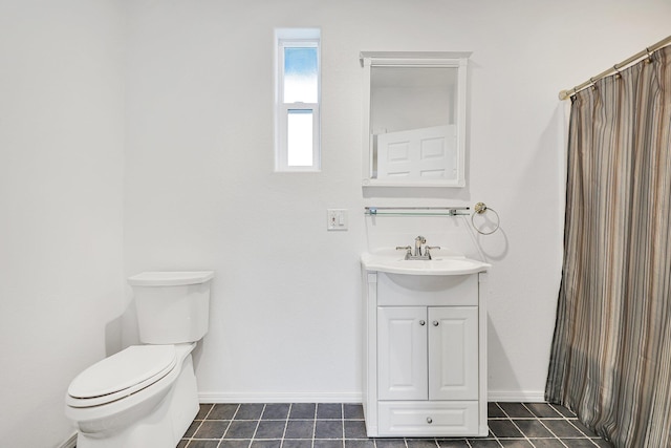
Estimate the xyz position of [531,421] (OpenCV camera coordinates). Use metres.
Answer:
(0.99, 1.00, 1.62)

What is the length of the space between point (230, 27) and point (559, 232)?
2178 mm

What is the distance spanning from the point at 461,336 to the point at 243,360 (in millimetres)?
1179

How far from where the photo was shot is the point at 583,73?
1.79 m

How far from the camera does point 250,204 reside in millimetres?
1805

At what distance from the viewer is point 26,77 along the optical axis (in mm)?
1243

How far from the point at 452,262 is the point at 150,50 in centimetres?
202

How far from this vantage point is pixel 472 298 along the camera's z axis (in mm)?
1466

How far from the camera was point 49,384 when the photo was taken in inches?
52.4

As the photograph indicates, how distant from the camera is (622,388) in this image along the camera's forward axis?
139 centimetres

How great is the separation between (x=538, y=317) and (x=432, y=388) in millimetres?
821

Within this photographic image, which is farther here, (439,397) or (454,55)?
(454,55)

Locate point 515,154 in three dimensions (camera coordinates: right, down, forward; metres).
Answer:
(1.02, -0.39, 1.81)

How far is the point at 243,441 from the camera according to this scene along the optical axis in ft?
4.85

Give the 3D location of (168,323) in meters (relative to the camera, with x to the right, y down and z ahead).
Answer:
(-0.82, 0.49, 1.58)

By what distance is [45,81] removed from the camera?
4.35ft

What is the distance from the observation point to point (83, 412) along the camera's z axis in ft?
3.55

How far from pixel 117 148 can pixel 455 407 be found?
85.4 inches

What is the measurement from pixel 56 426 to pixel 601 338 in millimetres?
2468

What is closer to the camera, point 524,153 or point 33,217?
point 33,217
